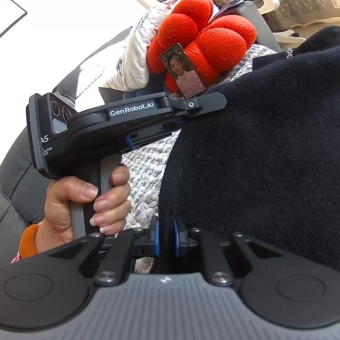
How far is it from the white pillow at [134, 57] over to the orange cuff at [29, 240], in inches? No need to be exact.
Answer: 24 inches
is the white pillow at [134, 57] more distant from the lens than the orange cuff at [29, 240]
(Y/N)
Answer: Y
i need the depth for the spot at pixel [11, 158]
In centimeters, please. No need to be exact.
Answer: 72 centimeters
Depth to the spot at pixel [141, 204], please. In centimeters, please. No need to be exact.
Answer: 34 centimeters
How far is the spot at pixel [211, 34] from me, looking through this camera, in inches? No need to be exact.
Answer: 17 inches
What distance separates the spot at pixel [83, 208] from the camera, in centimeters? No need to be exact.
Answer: 17 centimeters
